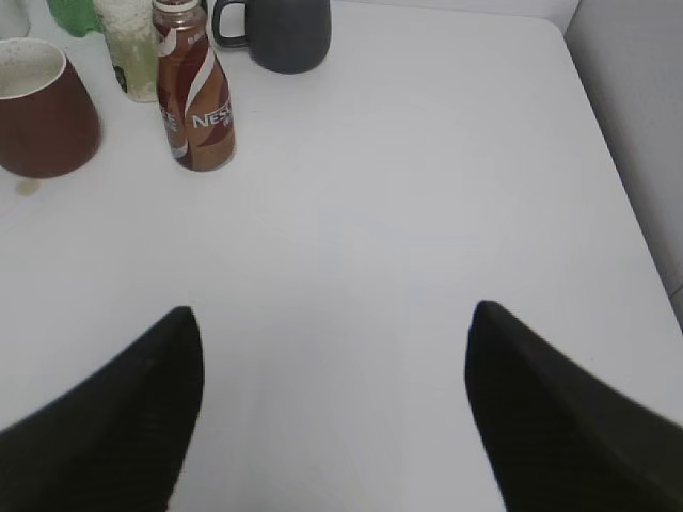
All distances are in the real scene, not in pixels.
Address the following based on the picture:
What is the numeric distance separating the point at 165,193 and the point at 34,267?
0.362 feet

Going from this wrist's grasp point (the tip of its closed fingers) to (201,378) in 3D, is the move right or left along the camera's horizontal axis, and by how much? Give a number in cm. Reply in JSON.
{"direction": "left", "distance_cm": 3.1}

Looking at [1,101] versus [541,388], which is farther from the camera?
[1,101]

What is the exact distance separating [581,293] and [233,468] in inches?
11.11

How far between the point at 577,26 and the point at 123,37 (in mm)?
515

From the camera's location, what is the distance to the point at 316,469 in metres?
0.318

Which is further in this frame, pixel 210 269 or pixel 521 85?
pixel 521 85

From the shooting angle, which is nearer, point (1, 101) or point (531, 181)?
point (1, 101)

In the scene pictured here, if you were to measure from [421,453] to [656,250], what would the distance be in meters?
0.287

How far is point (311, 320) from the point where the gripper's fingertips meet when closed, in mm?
259

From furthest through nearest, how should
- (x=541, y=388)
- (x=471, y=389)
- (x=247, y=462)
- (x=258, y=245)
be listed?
1. (x=258, y=245)
2. (x=247, y=462)
3. (x=471, y=389)
4. (x=541, y=388)

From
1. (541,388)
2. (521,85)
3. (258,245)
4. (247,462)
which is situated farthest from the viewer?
(521,85)

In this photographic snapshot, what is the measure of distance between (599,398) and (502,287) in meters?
0.337

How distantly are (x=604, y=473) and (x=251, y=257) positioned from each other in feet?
1.170

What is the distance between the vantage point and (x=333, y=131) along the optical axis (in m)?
0.499

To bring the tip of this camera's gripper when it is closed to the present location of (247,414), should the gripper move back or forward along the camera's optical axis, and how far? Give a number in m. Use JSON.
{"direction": "forward", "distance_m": 0.214}

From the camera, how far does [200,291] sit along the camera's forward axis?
384 millimetres

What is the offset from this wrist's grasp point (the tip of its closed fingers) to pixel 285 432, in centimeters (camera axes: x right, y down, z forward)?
(-3.5, 9.7, 20.9)

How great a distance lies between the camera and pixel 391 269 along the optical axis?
1.337 feet

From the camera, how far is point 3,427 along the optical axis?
1.051ft

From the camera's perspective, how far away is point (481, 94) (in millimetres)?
548

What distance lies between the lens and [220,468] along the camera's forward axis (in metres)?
0.315

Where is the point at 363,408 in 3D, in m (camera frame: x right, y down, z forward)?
(0.013, 0.112, 0.342)

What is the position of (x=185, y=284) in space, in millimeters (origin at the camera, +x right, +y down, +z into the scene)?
(-117, 35, 387)

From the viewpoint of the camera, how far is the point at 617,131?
0.539 meters

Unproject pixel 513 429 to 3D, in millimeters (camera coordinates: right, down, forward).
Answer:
(31, 35, 96)

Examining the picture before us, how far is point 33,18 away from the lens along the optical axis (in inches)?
22.86
